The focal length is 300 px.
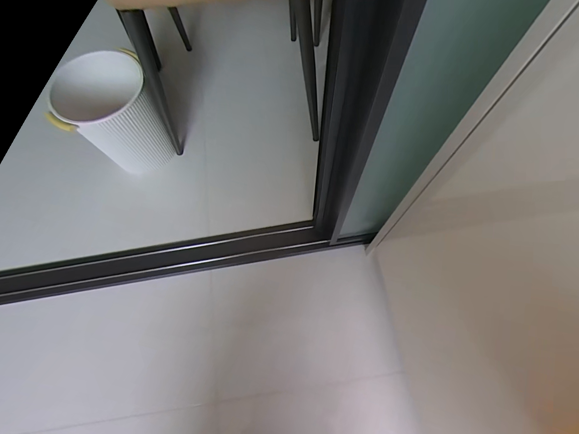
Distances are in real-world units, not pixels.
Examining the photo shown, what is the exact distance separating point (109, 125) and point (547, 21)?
0.769 m

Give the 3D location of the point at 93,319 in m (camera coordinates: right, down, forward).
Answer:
(-0.537, 0.282, 0.830)

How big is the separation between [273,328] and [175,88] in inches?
36.03

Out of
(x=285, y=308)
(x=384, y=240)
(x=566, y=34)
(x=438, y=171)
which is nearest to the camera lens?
(x=566, y=34)

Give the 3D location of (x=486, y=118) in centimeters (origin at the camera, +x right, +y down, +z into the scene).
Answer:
(18.4, -9.2, 28.3)

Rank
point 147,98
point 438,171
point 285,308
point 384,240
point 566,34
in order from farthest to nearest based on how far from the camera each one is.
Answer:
point 285,308 > point 147,98 > point 384,240 > point 438,171 > point 566,34

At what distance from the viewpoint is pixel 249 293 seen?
830 mm

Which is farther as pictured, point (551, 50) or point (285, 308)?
point (285, 308)

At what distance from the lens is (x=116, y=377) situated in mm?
1011

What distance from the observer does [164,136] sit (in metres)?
0.881

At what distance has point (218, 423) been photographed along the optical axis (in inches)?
28.05

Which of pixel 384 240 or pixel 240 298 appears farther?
pixel 240 298

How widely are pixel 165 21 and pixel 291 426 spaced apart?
1.349 m

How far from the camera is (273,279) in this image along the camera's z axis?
832mm

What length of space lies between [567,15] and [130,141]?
859 mm

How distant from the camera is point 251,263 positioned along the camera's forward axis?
2.692ft

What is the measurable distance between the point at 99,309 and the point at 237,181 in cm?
57.1

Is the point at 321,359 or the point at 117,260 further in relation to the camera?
the point at 321,359

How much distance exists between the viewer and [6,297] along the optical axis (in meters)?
0.742

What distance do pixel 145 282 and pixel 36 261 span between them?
0.307m

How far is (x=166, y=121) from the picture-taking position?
836mm

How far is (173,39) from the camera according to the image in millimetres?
1060

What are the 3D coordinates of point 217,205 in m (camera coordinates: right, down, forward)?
(-0.243, -0.038, 1.029)
